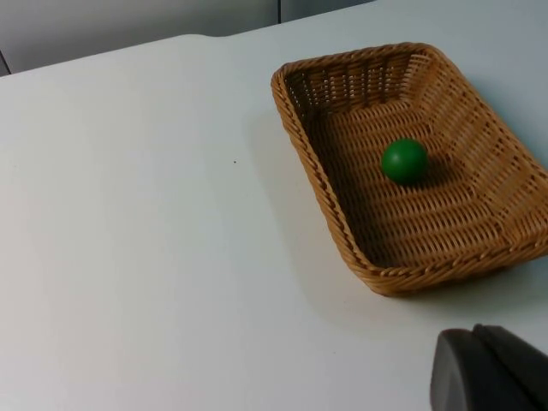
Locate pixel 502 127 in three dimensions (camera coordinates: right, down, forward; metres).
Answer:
(0.212, -0.083, 0.500)

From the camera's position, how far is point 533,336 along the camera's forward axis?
0.42 metres

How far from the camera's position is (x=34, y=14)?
0.71 metres

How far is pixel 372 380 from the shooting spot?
0.40 metres

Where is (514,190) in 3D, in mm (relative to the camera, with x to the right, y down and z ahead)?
(216, -22, 484)

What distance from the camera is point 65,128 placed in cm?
61.3

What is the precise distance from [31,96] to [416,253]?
502mm

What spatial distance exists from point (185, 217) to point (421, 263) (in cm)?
22.8

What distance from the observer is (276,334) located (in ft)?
1.42

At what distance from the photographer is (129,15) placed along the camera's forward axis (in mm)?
746

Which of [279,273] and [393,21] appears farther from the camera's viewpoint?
[393,21]

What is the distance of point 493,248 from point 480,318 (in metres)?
0.06

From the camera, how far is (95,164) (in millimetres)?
571

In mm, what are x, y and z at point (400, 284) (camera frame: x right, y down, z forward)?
(94, 53, 402)

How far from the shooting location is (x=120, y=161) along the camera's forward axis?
22.61 inches

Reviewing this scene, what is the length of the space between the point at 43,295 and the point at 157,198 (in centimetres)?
14.0

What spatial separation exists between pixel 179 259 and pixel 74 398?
0.468 ft

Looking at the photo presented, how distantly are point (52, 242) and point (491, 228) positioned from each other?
41.2 centimetres

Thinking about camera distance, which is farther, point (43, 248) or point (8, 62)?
point (8, 62)

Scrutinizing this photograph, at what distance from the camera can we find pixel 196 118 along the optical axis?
61.8 centimetres
